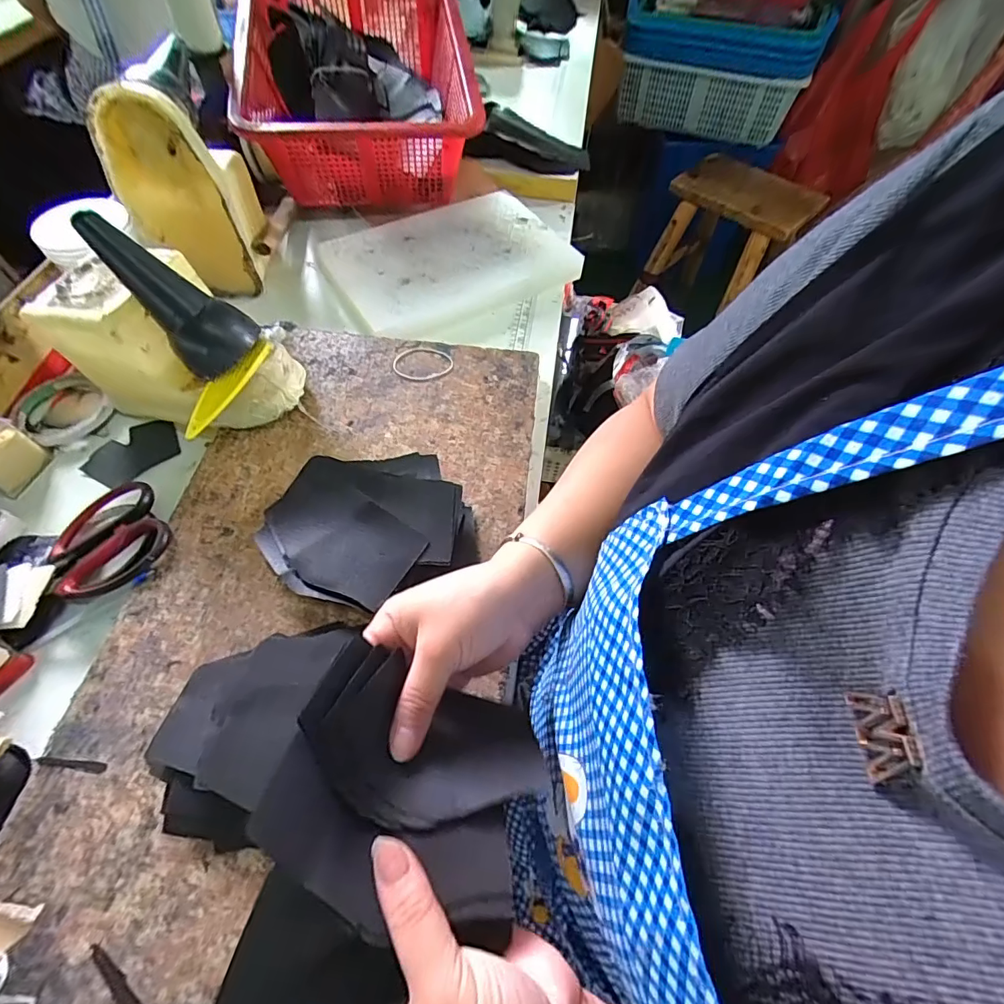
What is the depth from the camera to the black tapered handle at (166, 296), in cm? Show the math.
Edges: (80, 211), (236, 366)
True size across the line of sight ≈ 18.2 cm
Apparent size = √((236 − 80)² + (366 − 211)²) = 220 px
Focal length ≈ 480 px
Distance = focal length × true size / apparent size = 480 × 18.2 / 220 = 39.7 cm
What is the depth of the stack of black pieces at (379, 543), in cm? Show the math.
Edges: (255, 536), (476, 536)
True size across the line of sight ≈ 18.2 cm
Apparent size = 476 − 255 = 221 px
Distance = focal length × true size / apparent size = 480 × 18.2 / 221 = 39.5 cm
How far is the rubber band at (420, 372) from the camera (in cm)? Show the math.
Edges: (391, 364), (454, 364)
True size across the line of sight ≈ 6.8 cm
Apparent size = 454 − 391 = 63 px
Distance = focal length × true size / apparent size = 480 × 6.8 / 63 = 51.8 cm
